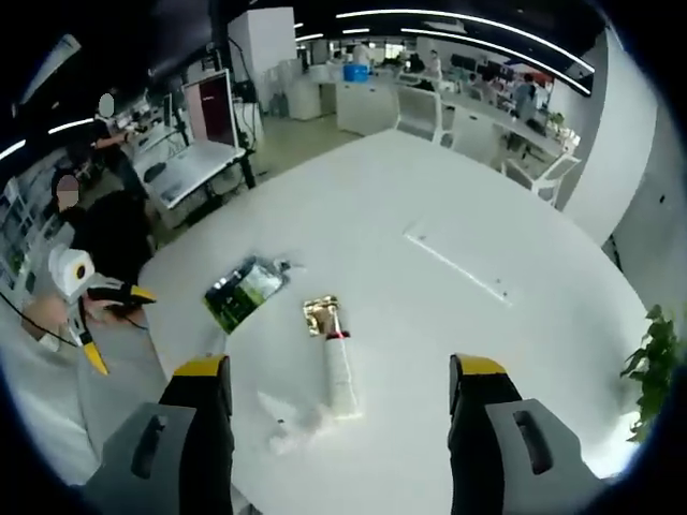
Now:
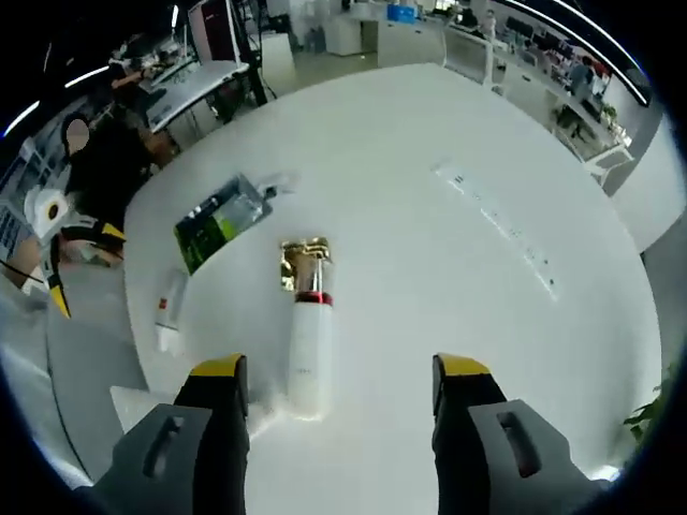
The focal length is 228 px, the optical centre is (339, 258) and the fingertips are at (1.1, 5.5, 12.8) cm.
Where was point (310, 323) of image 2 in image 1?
[337, 352]
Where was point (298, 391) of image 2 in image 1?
[337, 397]
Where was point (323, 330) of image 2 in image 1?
[348, 356]
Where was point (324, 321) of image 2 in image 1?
[347, 350]
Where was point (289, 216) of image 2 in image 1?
[304, 283]
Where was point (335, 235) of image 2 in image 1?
[342, 294]
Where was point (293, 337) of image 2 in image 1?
[327, 365]
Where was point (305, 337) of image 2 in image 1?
[335, 362]
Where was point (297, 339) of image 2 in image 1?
[330, 365]
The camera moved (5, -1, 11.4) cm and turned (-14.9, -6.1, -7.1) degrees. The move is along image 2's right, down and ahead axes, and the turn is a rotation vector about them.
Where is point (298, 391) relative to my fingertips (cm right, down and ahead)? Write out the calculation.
Match in image 1: (337, 397)
Lens distortion: too large to triangulate
Depth ≈ 18.2 cm
Right of the camera ≈ -3.8 cm
Down from the camera ≈ 12.2 cm
From the fingertips = (right, down, depth) - fingertips = (-3.8, 12.2, 18.2) - (1.1, 5.5, 12.8) = (-4.9, 6.7, 5.4) cm
Is that point where the fingertips would close? no
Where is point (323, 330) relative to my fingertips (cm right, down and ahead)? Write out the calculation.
Match in image 1: (348, 356)
Lens distortion: small
Corrected for the turn = (348, 356) rotated by (14.9, 6.1, 7.1) degrees = (363, 294)
Parallax in x = 363 - 323 = 40 px
Pixels from centre = 363 - 339 = 24 px
Depth = (focal length · move right - pixels from centre · move ahead) / parallax = (228 · 5 - 24 · 11.4) / 40 = (1140 - 273.6) / 40 = 866.4 / 40 = 21.7 cm
Right of the camera ≈ -1.6 cm
Down from the camera ≈ 7.0 cm
From the fingertips = (right, down, depth) - fingertips = (-1.6, 7.0, 21.7) - (1.1, 5.5, 12.8) = (-2.7, 1.5, 8.9) cm
Is that point where the fingertips would close? no
